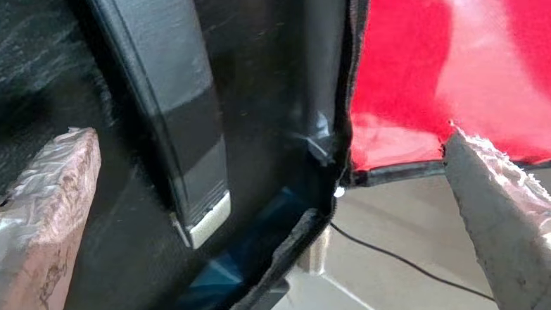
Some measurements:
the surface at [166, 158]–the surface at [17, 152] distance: 2.3 in
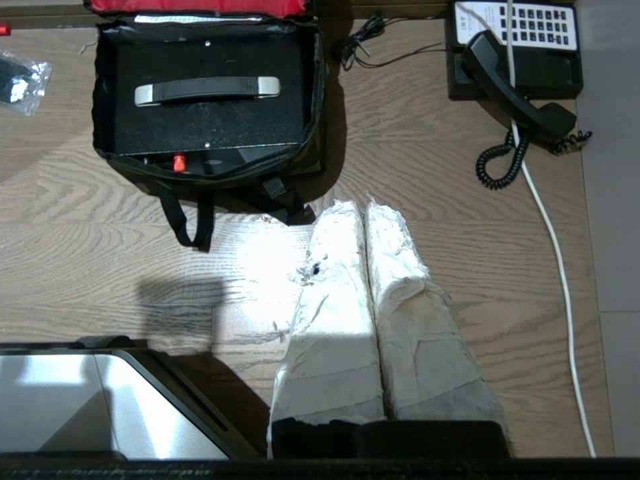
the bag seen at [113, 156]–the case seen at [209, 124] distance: 5.2 in
